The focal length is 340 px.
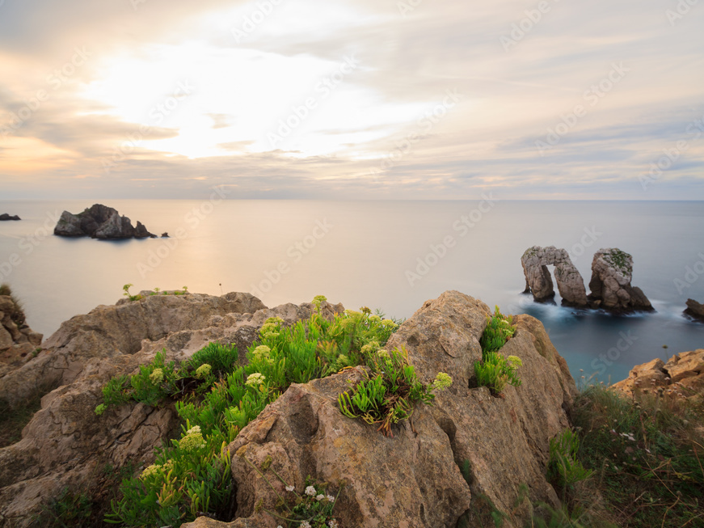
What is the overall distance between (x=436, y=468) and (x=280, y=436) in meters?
1.53

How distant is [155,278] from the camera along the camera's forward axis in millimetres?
29962

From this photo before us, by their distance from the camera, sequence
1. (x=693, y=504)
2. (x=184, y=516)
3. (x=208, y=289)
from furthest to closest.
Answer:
1. (x=208, y=289)
2. (x=693, y=504)
3. (x=184, y=516)

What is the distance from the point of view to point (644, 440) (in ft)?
17.9

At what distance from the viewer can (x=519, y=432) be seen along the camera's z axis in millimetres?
4415

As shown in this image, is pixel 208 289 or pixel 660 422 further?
pixel 208 289

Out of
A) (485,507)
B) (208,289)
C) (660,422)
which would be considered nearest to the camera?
(485,507)

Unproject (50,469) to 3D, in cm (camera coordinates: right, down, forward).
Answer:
(-343, 235, 401)

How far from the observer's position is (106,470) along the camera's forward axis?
3896 mm

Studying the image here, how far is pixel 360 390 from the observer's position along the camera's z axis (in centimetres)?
328

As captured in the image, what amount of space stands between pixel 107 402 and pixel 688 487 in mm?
7970

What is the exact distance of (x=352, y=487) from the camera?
279cm

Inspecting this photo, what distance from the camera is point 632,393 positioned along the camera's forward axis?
835 centimetres

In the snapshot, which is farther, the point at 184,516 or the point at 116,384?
the point at 116,384

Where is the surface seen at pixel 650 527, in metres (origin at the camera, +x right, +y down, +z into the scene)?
(3.76, 3.32, 4.22)

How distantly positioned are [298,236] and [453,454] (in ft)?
231

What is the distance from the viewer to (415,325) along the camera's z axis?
15.4 feet

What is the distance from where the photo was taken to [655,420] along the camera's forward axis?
589 cm

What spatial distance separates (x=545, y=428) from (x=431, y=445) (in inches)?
115

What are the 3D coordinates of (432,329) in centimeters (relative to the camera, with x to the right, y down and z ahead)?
(110, 90, 464)

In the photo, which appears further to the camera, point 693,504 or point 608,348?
point 608,348

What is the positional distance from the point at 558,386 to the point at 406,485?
4767 mm

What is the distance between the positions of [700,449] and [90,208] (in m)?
67.5
